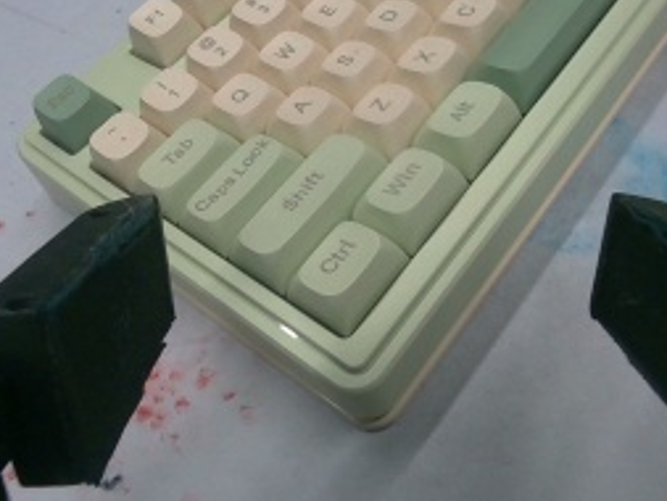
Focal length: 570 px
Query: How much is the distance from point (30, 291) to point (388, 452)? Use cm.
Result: Going straight from point (30, 291) to point (388, 452) covers 8.2 cm.
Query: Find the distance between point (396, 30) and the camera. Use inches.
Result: Point (396, 30) appears at a camera distance of 6.1 in.
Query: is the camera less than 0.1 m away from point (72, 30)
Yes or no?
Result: No.
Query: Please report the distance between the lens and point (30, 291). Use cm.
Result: From the lens, point (30, 291) is about 7.3 cm away.
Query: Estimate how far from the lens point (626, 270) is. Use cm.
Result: Along the camera's viewing axis, point (626, 270) is 9.2 cm out.
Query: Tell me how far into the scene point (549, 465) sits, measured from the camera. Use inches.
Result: The depth of point (549, 465) is 4.5 in.
